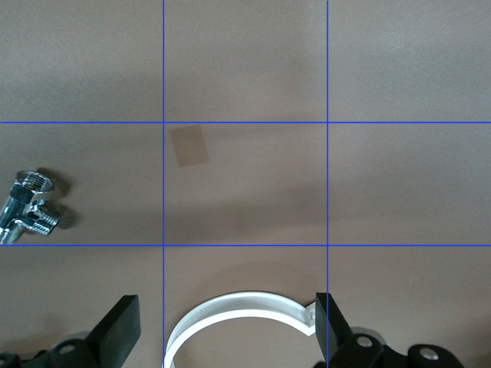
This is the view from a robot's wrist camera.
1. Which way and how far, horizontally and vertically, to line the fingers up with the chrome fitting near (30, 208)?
That's 0.151 metres to the left and 0.042 metres up.
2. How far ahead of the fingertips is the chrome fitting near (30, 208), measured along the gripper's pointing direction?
0.058 metres or so.
